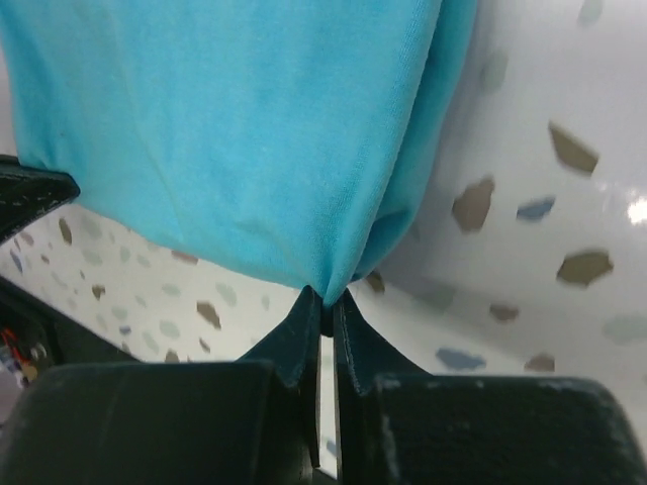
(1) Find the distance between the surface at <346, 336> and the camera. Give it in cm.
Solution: 9.4 centimetres
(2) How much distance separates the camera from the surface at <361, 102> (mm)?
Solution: 122 millimetres
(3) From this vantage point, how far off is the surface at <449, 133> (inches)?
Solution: 5.1 inches
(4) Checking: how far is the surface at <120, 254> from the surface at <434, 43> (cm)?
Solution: 22.1 centimetres
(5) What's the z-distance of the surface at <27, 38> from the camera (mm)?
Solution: 184 millimetres
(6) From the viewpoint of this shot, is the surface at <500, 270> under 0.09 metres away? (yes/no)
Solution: no
